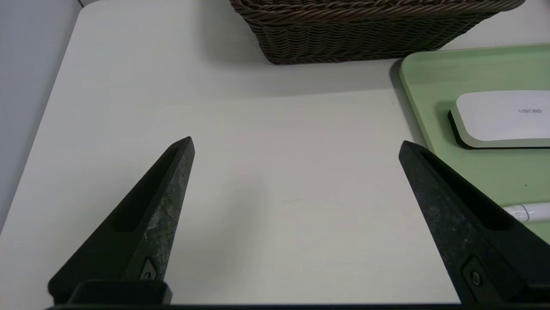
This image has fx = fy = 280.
Depth check: is the surface at (503, 40) in front of the surface at (532, 177) from the camera's point of view? Return a boolean.
false

The surface at (306, 129) closer than the surface at (145, 285)? Return a boolean.
false

Tell me how far into the scene the table @ (258, 172) sits, measured from the camera. Report lengths in meters. Tell me briefly.
Roughly 0.285 m.

What is the depth value of the white box @ (501, 117)? Report lengths in meters. Tell me briefly.
Close to 0.276 m.

Give me the depth of the surface at (511, 290). Report lengths in meters. Tell me briefly.
It's 0.065 m away.

What's the depth of the surface at (352, 152) in this frame? Report lengths in meters. Tell me briefly.
0.295 m or so.

distance camera the surface at (473, 171)
Report lengths in meters. Tell me briefly.
0.281 m from the camera.

